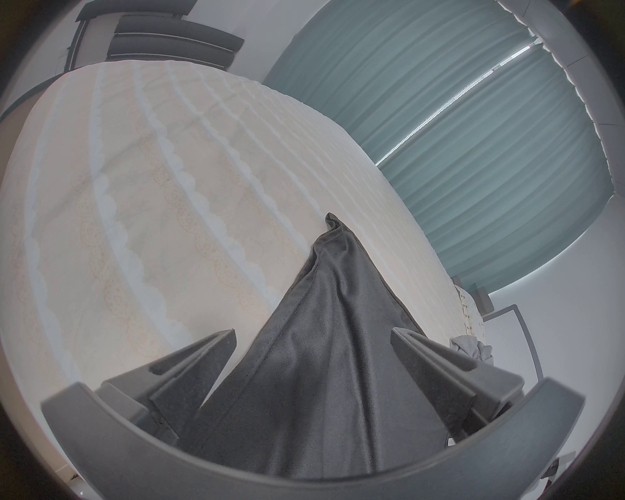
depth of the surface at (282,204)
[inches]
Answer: Approximately 8.2 inches.
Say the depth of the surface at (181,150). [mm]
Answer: Around 141 millimeters.
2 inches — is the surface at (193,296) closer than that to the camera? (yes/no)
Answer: No
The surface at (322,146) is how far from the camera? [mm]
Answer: The depth is 441 millimeters.
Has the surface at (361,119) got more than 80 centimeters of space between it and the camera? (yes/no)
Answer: Yes
